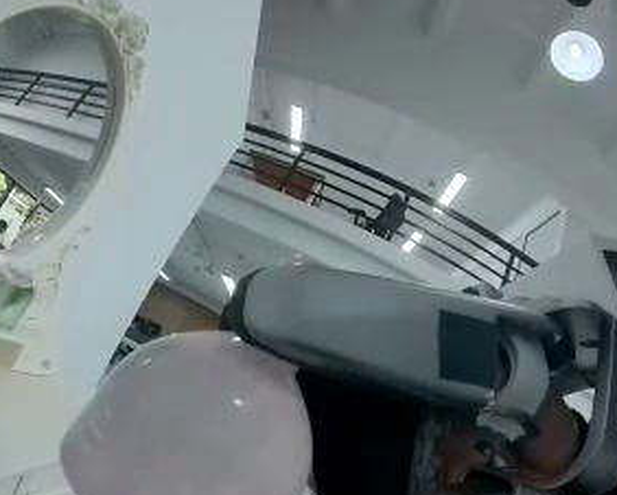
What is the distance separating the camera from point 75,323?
849 millimetres

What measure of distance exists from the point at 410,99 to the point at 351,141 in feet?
4.076

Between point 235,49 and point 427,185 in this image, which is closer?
point 235,49

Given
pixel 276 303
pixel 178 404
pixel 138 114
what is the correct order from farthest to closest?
pixel 138 114, pixel 276 303, pixel 178 404

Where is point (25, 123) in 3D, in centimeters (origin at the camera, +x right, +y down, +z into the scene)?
(-370.8, -203.7, 363.4)

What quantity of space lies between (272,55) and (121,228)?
15.190ft

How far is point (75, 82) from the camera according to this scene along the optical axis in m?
4.214

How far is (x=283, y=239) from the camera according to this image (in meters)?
3.408

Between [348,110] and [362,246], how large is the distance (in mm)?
2686

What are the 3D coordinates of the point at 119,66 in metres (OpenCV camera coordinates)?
(-0.408, -0.456, 0.695)

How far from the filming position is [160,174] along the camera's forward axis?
1.051 m

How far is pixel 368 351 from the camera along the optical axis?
9.0 cm

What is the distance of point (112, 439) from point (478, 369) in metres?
0.107

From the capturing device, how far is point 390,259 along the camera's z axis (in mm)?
3313

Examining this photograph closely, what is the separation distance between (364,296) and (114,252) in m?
1.059

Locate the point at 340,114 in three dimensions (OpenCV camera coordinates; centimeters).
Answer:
(51.9, -200.8, 525.4)

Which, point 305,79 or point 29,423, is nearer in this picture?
point 29,423

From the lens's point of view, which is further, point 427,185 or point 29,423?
point 427,185

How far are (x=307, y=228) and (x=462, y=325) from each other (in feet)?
10.993

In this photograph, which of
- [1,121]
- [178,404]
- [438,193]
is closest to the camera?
[178,404]

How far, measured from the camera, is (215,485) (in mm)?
67

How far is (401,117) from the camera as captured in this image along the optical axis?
4.829 meters

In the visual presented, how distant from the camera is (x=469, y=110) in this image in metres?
4.287
